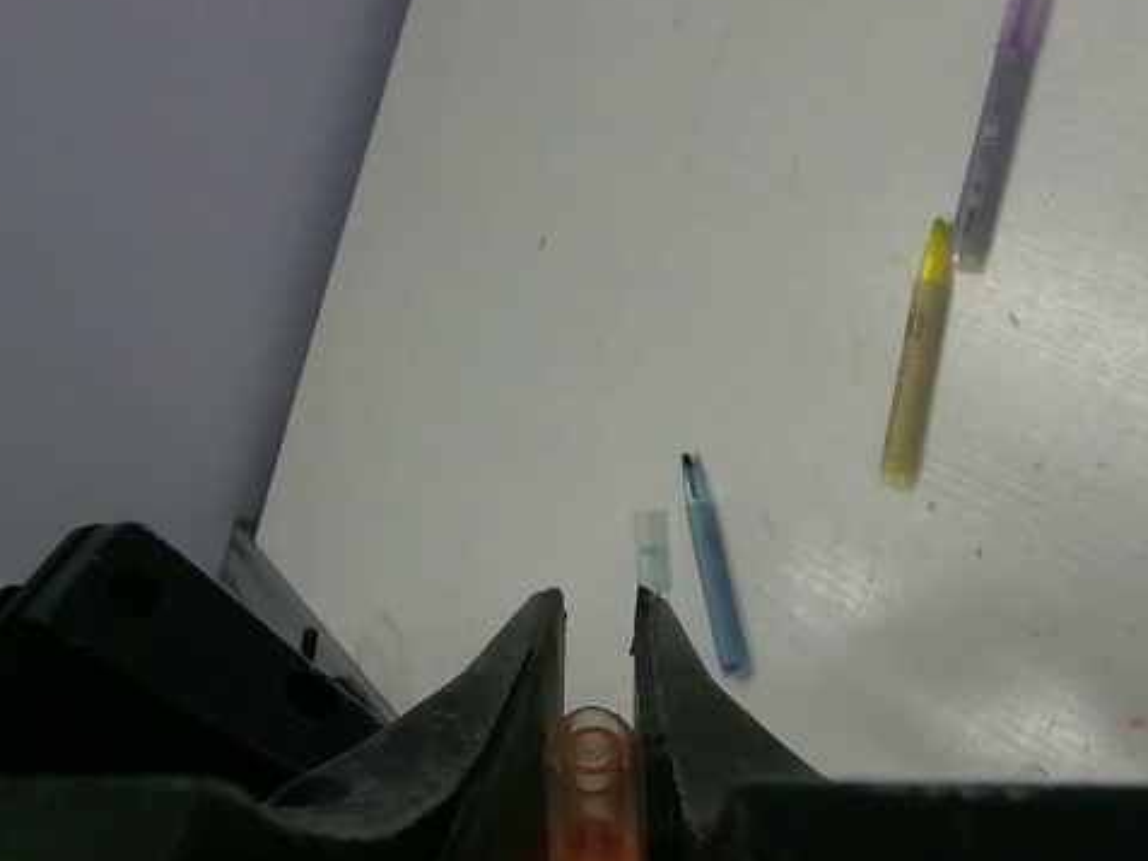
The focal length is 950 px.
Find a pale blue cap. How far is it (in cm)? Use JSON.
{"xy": [654, 553], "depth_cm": 46.5}
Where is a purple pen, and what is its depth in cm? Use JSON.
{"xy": [1004, 104], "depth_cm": 35.6}
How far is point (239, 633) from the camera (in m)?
0.161
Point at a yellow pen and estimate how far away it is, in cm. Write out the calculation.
Pixel: (917, 353)
Edge pixels: (896, 486), (945, 221)
Apparent size = √((945 - 896)² + (486 - 221)²) = 269 px
Physical size ≈ 10.5 cm
Depth = focal length · physical size / apparent size = 950 · 10.5 / 269 = 37.1 cm
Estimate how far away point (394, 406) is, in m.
0.631
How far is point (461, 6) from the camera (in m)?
0.606
